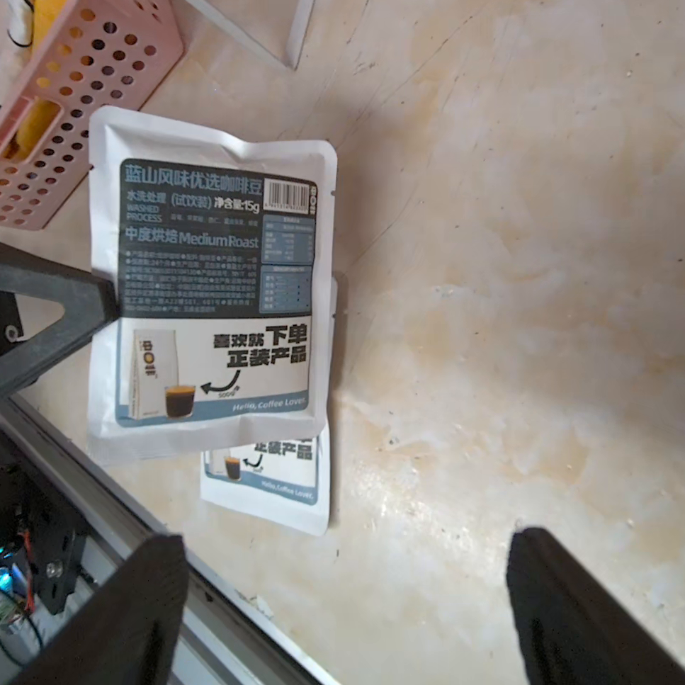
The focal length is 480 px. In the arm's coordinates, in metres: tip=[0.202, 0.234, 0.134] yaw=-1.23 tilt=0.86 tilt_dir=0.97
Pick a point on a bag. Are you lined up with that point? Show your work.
Bag: at (210, 209)
Going straight down, the gripper lands at: (514, 483)
Error right in the picture ≈ -0.087 m
Error up in the picture ≈ 0.100 m
Picture right, in the arm's axes = (cos(yaw), sin(yaw)) = (cos(-1.23), sin(-1.23)) = (0.334, -0.942)
Picture up, in the arm's axes = (-sin(yaw), cos(yaw)) = (0.942, 0.334)
Move = error right · picture right + error up · picture up = -0.087 · (0.334, -0.942) + 0.100 · (0.942, 0.334) = (0.065, 0.115) m
Goal = tip + move = (0.202, 0.234) + (0.065, 0.115) = (0.267, 0.349) m
Distance to move = √(0.065² + 0.115²) = 0.132 m
Lined up (within 0.02 m)? 0.132 ≥ 0.02, so no
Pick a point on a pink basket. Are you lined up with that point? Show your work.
Pink basket: at (111, 47)
Going straight down, the gripper lands at: (514, 483)
Error right in the picture ≈ -0.239 m
Error up in the picture ≈ 0.253 m
Picture right, in the arm's axes = (cos(yaw), sin(yaw)) = (cos(-1.23), sin(-1.23)) = (0.334, -0.942)
Picture up, in the arm's axes = (-sin(yaw), cos(yaw)) = (0.942, 0.334)
Move = error right · picture right + error up · picture up = -0.239 · (0.334, -0.942) + 0.253 · (0.942, 0.334) = (0.158, 0.310) m
Goal = tip + move = (0.202, 0.234) + (0.158, 0.310) = (0.360, 0.544) m
Distance to move = √(0.158² + 0.310²) = 0.348 m
Lined up (within 0.02 m)? 0.348 ≥ 0.02, so no
